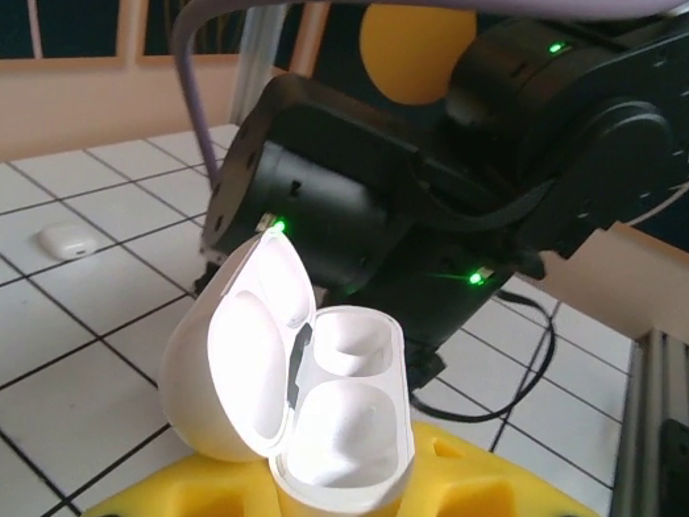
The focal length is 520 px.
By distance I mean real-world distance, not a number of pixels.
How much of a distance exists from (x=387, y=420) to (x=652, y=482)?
1.630 ft

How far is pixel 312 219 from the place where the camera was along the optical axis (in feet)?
0.58

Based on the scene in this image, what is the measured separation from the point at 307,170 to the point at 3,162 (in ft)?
1.89

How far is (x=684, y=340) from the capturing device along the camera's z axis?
0.72 meters

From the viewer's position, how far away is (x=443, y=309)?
0.21m

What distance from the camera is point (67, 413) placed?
34.5 cm

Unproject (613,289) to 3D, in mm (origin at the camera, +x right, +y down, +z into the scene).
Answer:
(375, 44, 743)

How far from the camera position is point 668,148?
0.560ft

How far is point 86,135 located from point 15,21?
0.17 m

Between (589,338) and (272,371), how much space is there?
2.148 feet

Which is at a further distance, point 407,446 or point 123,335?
point 123,335

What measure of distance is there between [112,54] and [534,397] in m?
0.64

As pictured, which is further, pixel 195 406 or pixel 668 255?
pixel 668 255

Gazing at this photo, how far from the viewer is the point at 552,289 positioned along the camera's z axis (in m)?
0.78

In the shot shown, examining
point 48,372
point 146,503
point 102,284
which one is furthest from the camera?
point 102,284

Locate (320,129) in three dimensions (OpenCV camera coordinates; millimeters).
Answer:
(-8, -42, 170)

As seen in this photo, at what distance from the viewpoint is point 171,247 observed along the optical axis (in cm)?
54.3

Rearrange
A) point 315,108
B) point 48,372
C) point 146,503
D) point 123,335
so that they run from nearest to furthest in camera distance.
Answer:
point 146,503 < point 315,108 < point 48,372 < point 123,335

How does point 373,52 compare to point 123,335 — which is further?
point 373,52

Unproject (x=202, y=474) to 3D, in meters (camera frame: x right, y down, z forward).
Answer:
(-0.019, 0.029, 0.070)

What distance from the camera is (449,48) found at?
75.2 centimetres

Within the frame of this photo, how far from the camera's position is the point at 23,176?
0.57m

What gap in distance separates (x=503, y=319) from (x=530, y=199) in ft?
1.56
